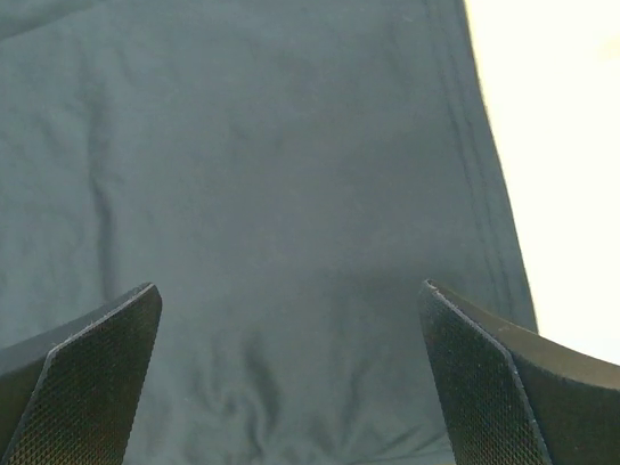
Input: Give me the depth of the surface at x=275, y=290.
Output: Around 0.273 m.
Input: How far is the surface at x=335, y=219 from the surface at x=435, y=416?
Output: Around 0.122 m.
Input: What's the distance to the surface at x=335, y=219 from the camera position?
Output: Around 0.265 m.
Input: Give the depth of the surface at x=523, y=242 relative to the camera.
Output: Around 0.234 m.
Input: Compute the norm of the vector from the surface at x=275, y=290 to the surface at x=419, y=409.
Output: Around 0.106 m.
